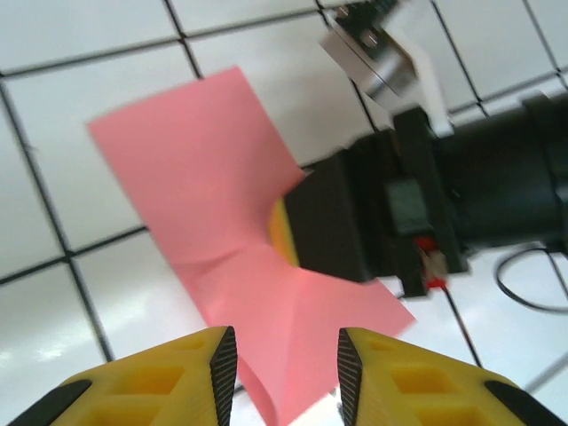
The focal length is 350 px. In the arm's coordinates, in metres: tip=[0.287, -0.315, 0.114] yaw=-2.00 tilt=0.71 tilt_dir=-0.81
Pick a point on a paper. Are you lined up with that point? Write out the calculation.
Paper: pixel (222, 195)
Where the gripper would land, going straight down: (226, 312)
Error right in the picture ≈ -0.005 m
Error up in the picture ≈ 0.066 m
Picture right, in the arm's axes = (cos(yaw), sin(yaw)) = (cos(-2.00), sin(-2.00)) = (-0.416, -0.909)
Picture up, in the arm's axes = (-sin(yaw), cos(yaw)) = (0.909, -0.416)
Move = error right × picture right + error up × picture up = -0.005 × (-0.416, -0.909) + 0.066 × (0.909, -0.416) = (0.062, -0.023) m
New position = tip + move = (0.287, -0.315) + (0.062, -0.023) = (0.349, -0.338) m
Distance to move = √(0.062² + (-0.023)²) = 0.066 m
Lined up (within 0.02 m)? 0.066 ≥ 0.02, so no
